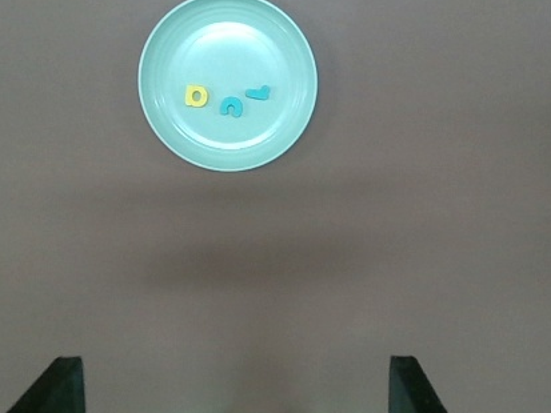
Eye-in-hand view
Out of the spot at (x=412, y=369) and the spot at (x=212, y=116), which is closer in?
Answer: The spot at (x=412, y=369) is nearer the lens.
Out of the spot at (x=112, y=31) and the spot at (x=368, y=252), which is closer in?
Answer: The spot at (x=112, y=31) is nearer the lens.
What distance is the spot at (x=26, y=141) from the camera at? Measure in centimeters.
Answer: About 60.0 centimeters from the camera.
